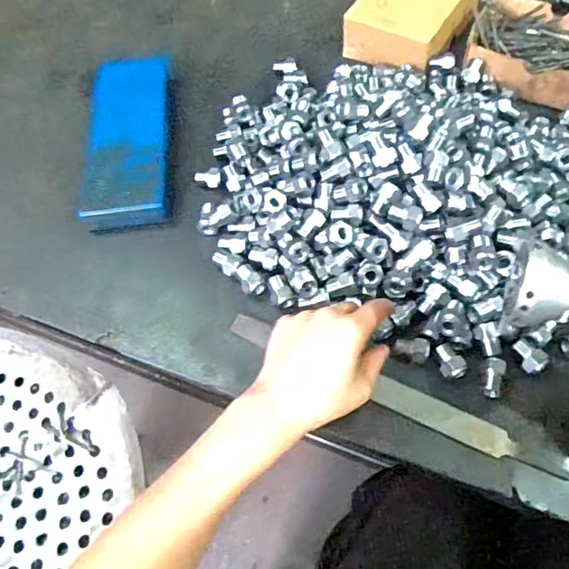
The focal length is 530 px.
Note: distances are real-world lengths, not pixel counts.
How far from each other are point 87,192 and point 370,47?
393 millimetres

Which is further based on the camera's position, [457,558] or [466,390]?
[457,558]

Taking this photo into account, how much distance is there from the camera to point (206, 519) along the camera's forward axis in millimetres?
326

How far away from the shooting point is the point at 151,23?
77.2cm

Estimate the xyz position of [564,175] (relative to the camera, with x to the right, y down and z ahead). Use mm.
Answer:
(290, -113, 543)

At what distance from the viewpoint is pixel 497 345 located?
1.515 feet

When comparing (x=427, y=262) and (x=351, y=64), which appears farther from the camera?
(x=351, y=64)

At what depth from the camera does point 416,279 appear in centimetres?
48.5

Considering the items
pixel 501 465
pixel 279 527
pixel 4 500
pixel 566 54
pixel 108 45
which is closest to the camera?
pixel 501 465

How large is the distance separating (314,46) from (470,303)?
45.4 centimetres

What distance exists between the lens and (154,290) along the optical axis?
0.531 meters

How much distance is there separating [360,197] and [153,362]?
0.244 meters

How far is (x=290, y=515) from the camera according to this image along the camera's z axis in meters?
1.013

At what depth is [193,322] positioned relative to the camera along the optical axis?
0.509 meters

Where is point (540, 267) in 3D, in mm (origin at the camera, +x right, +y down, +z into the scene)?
(149, -10, 306)

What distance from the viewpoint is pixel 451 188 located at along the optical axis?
0.479 meters

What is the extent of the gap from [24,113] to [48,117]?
0.034m

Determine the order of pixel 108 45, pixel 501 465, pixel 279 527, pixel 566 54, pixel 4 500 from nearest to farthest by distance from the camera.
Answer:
pixel 501 465 → pixel 4 500 → pixel 566 54 → pixel 108 45 → pixel 279 527

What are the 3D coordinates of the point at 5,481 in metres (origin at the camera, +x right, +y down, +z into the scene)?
(-0.257, 0.182, 0.502)

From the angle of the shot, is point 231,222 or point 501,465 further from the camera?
point 231,222

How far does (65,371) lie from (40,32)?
53.5 centimetres

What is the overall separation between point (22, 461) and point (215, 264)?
25.8 centimetres

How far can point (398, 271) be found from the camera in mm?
478
